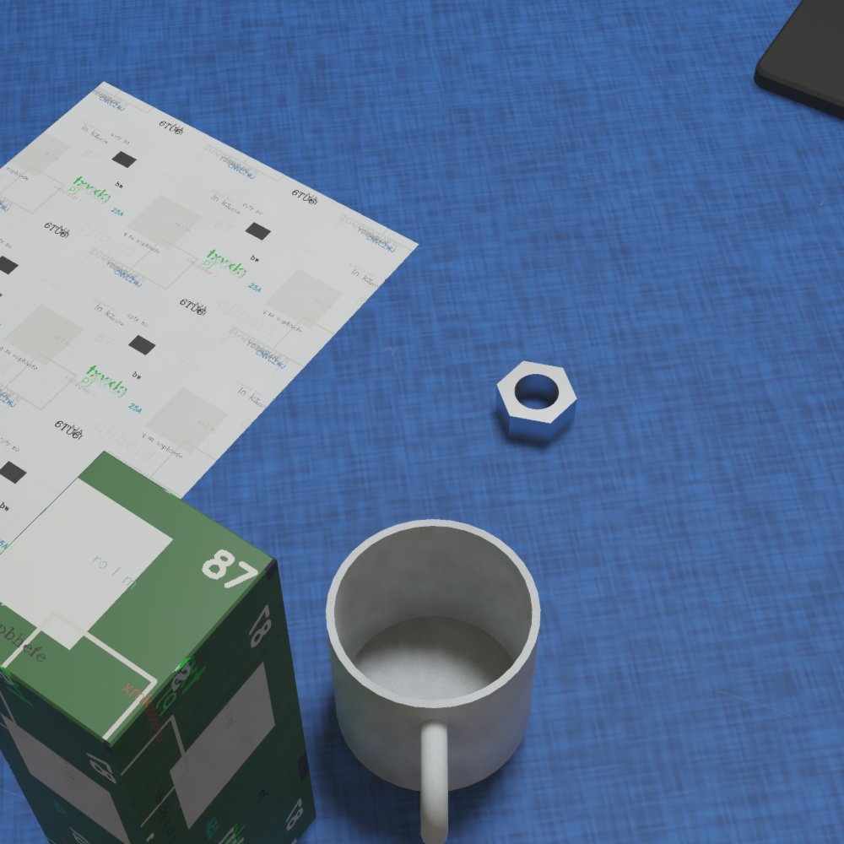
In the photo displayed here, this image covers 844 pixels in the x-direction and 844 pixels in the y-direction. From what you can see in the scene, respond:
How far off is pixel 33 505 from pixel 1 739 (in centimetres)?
21.0

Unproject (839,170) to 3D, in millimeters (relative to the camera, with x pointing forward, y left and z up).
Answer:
(829, -217, 130)

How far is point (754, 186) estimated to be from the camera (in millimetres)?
823

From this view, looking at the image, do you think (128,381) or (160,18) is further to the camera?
(160,18)

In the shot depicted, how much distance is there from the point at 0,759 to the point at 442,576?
19.2cm

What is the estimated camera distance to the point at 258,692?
506mm

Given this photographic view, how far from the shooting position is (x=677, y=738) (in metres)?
0.643

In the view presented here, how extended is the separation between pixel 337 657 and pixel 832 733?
0.688ft

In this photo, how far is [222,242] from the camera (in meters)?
0.802

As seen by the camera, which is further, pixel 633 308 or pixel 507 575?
pixel 633 308

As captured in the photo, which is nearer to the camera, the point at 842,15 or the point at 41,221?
the point at 41,221

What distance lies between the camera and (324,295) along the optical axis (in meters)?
0.781

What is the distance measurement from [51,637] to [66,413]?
0.992 feet

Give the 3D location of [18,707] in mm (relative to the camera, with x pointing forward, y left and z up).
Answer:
(466, 118, -83)

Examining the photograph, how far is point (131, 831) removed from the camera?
491mm

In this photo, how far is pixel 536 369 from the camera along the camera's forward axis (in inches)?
28.84

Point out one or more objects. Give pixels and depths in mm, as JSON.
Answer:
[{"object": "mug", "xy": [433, 645], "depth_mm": 664}]

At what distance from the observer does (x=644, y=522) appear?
2.308ft
